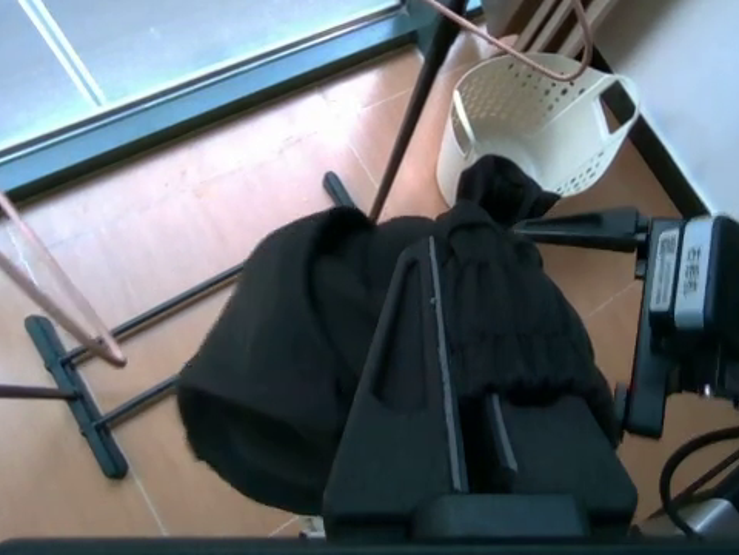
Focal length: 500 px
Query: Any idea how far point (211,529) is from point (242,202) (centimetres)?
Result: 77.7 cm.
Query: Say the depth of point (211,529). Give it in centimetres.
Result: 111.4 cm.
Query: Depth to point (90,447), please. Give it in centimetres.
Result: 114.0 cm.
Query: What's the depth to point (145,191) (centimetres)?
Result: 131.4 cm.
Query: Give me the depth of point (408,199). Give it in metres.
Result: 1.393 m.
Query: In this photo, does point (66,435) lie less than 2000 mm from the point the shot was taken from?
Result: Yes.
